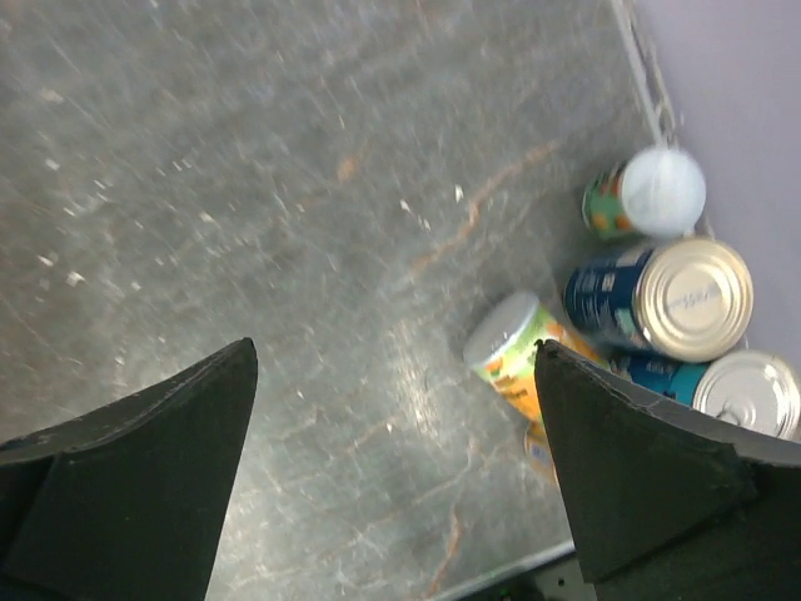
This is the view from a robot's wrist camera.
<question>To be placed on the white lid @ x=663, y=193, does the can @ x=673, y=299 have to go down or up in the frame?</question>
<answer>Up.</answer>
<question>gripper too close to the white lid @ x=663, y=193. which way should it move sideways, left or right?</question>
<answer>Left.</answer>
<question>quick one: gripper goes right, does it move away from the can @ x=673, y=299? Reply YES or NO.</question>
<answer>NO.</answer>
